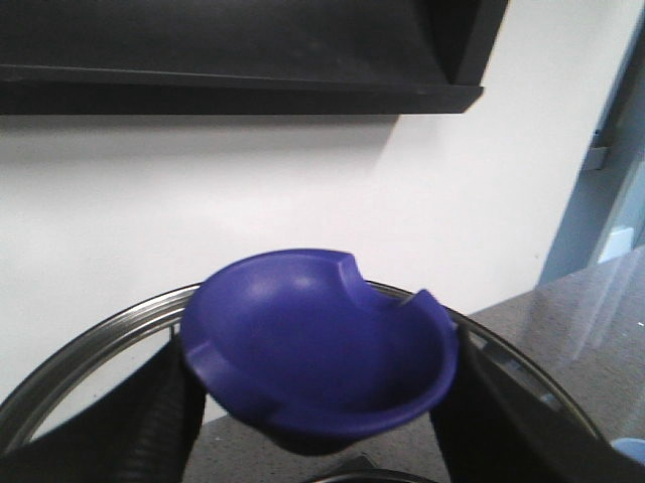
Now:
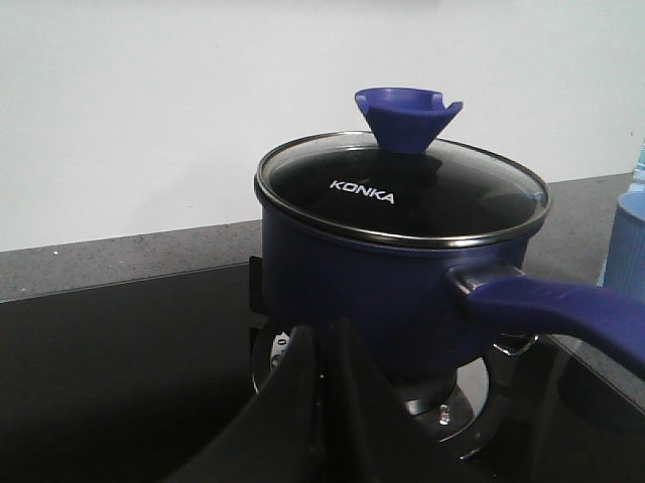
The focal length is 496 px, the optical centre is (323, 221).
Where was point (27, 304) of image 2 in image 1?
out of view
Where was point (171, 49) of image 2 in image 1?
[20, 276]
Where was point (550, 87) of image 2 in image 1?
[473, 232]
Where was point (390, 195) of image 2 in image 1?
out of view
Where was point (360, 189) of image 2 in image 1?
out of view
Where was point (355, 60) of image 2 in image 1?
[280, 241]
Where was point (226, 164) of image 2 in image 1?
hidden
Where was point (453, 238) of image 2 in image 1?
out of view
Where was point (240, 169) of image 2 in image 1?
hidden
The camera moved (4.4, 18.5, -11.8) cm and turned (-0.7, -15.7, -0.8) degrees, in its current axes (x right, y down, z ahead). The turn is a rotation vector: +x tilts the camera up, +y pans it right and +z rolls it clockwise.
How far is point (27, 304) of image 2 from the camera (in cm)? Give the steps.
Same point in image 1: out of view, so can't triangulate
Depth by eye ~ 40.8 cm
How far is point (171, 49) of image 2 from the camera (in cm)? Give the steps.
Same point in image 1: (20, 276)
Lens distortion: small
Without the rotation = (20, 276) rotated by (0.7, 15.7, 0.8) degrees = (183, 261)
Parallax in y = 261 - 49 = 212 px
Pixels from centre = 261 - 221 = 40 px
Depth = (focal length * move down - pixels from centre * move ahead) / parallax = (496 * 18.5 - 40 * (-11.8)) / 212 = (9176 - (-472)) / 212 = 9648 / 212 = 45.5 cm
